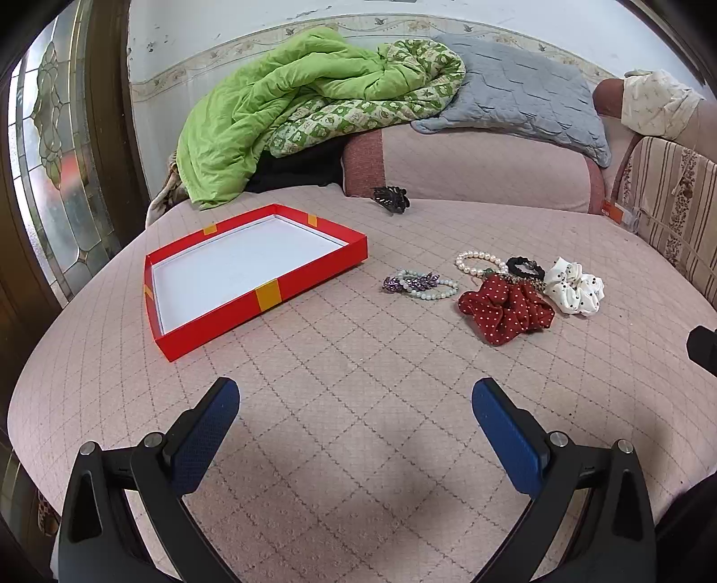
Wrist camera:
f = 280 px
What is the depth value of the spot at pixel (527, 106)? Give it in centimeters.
49.5 cm
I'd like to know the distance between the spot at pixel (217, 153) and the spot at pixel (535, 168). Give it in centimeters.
81.3 cm
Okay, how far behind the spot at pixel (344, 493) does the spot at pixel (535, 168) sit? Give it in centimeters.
42.2 cm
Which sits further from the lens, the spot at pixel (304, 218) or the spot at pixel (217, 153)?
the spot at pixel (217, 153)
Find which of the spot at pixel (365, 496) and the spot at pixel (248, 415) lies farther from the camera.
the spot at pixel (248, 415)
